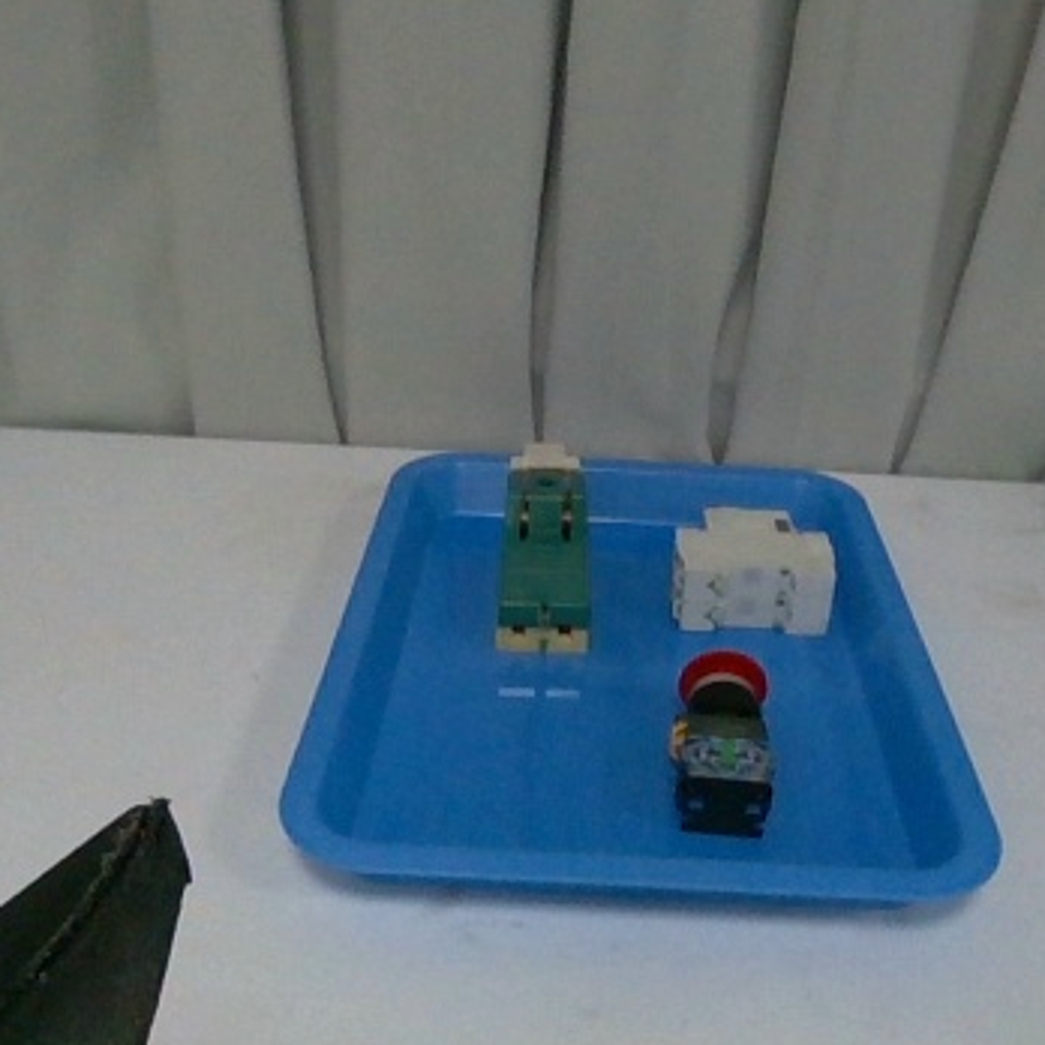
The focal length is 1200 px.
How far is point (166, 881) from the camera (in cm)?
9.7
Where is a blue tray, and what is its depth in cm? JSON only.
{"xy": [472, 764], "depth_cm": 49.6}
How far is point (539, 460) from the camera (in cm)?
65.3
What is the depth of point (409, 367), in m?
0.708
